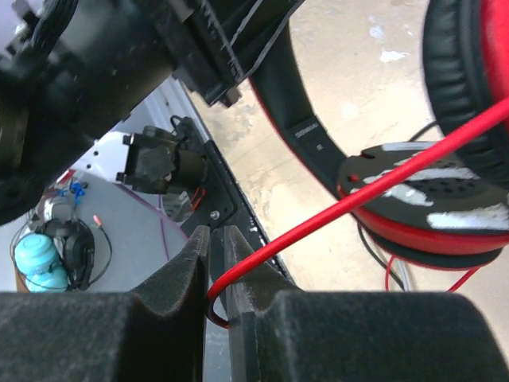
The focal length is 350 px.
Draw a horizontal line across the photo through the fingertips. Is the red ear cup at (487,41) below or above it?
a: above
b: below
a: above
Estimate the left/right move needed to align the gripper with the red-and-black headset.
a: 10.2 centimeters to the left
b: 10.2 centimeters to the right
b: 10.2 centimeters to the right
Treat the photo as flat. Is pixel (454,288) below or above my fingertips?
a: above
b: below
b: below
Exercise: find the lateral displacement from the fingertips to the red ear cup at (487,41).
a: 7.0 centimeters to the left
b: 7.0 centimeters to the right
b: 7.0 centimeters to the right
